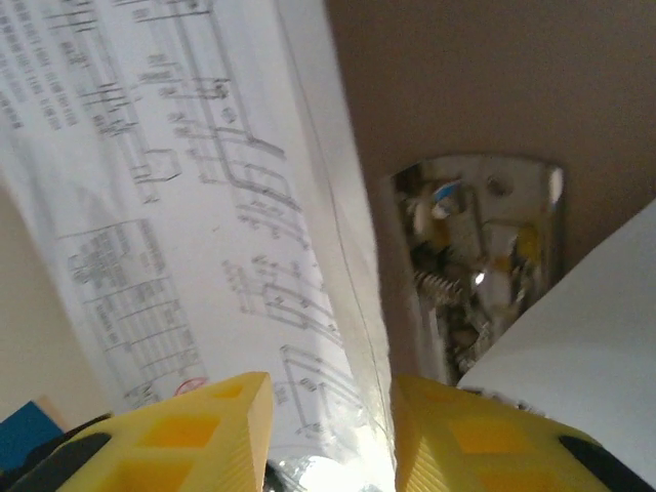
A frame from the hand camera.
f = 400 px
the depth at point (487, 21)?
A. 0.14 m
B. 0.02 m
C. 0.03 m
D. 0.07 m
D
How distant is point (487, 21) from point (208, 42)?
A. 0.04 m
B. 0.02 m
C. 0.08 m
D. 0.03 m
C
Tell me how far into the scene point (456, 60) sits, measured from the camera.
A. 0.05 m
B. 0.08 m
B
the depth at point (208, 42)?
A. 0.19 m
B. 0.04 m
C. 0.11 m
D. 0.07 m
C
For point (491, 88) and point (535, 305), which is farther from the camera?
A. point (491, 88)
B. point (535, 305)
B
